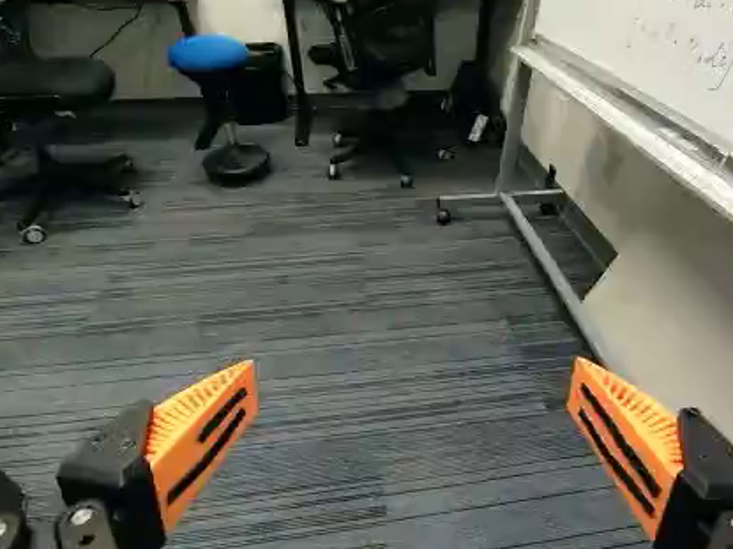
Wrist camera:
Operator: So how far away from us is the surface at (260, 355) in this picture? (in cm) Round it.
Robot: ~129 cm
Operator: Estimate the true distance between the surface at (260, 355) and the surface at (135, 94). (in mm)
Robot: ~2343 mm
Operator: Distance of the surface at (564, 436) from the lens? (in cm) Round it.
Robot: ~103 cm
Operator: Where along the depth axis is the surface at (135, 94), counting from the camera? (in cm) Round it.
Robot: ~279 cm
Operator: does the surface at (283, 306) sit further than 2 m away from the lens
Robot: No
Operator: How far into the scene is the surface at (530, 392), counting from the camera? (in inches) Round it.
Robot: ~45 in
